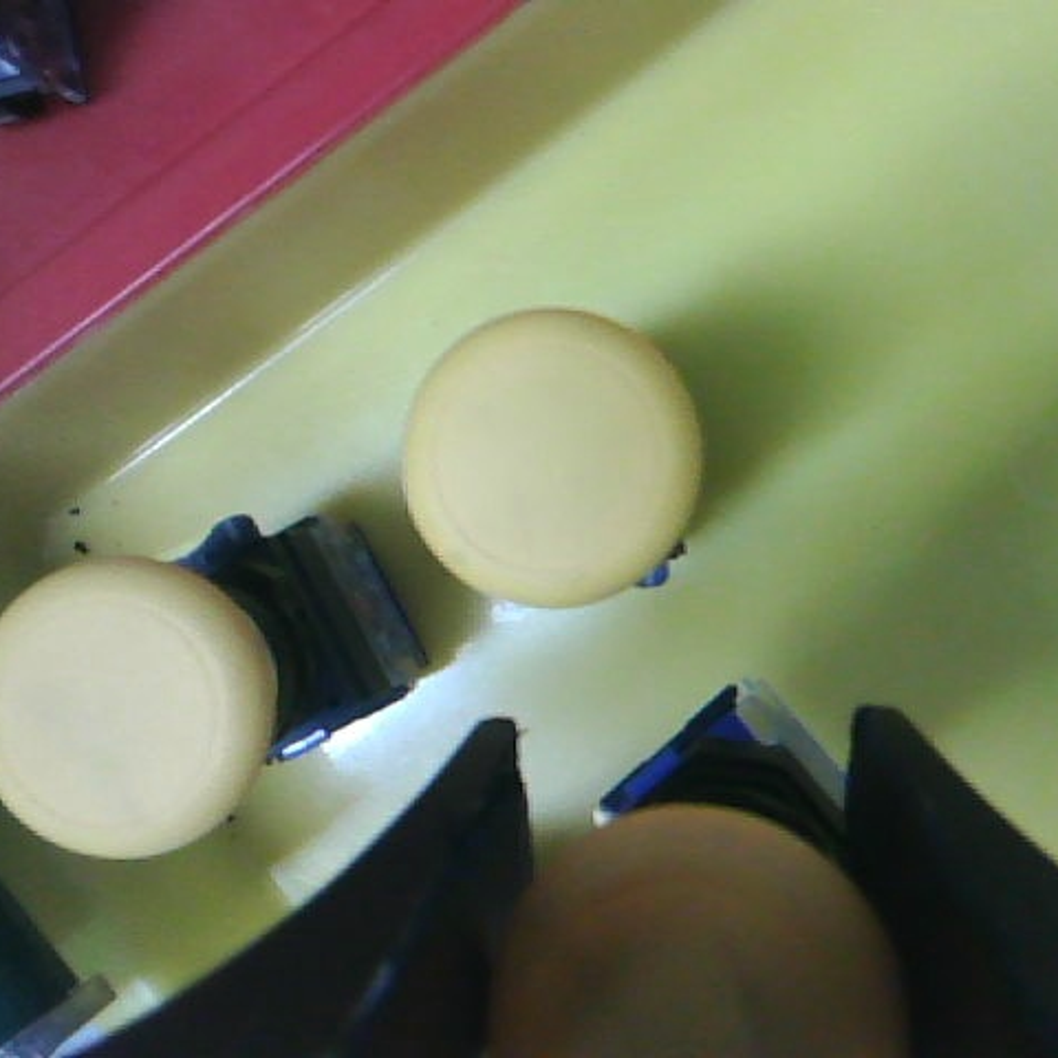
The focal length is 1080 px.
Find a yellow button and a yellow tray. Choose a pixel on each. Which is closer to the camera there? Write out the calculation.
Yellow button: pixel (128, 677), depth ≈ 13.8 cm
Yellow tray: pixel (1015, 292), depth ≈ 20.9 cm
Depths: 13.8 < 20.9
Answer: yellow button
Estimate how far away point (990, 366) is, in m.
0.209
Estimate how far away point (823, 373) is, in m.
0.210
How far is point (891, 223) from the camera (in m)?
0.210
